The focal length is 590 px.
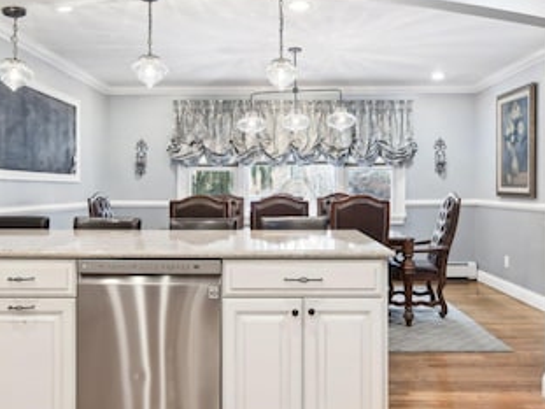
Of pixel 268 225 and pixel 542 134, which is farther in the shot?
pixel 542 134

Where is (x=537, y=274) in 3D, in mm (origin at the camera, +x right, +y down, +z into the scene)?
(2550, 668, 5687)

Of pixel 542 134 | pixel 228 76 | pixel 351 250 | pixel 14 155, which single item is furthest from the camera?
pixel 228 76

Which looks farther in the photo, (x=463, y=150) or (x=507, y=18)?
(x=463, y=150)

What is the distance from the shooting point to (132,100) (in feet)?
24.0

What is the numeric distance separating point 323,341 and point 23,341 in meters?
1.26

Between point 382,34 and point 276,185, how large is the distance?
2.96 metres

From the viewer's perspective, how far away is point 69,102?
598 centimetres

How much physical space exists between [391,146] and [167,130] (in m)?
2.79

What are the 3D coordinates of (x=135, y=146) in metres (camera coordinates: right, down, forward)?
(-1.70, -0.73, 7.34)

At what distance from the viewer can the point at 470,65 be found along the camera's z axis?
19.9 feet

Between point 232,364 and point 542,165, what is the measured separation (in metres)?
4.28

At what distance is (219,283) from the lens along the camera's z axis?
98.6 inches

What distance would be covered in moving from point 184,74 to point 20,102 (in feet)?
7.10

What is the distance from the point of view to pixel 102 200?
5.48m

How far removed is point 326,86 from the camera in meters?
7.20

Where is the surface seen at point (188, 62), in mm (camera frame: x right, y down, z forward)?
(-851, -1442, 5910)

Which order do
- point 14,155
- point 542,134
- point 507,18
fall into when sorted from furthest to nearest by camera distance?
1. point 542,134
2. point 14,155
3. point 507,18

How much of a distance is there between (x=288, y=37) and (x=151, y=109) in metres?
2.89

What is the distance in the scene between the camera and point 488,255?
6.93 metres

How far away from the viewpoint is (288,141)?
7.27 meters

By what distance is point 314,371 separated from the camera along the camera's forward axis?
2.50 m

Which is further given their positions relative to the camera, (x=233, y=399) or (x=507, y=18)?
(x=507, y=18)
